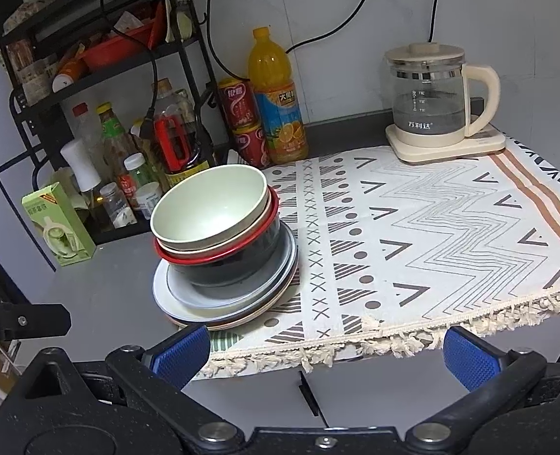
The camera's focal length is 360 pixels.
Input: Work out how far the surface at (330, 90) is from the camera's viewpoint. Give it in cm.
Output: That's 74.6 cm.
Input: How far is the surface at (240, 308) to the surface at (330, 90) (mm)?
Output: Somewhere around 534 mm.
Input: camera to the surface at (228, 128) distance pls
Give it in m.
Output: 0.762 m or so.
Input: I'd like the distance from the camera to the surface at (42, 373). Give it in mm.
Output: Its depth is about 74 mm.
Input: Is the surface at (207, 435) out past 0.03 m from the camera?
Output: yep
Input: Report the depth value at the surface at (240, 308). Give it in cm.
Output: Roughly 41.3 cm.
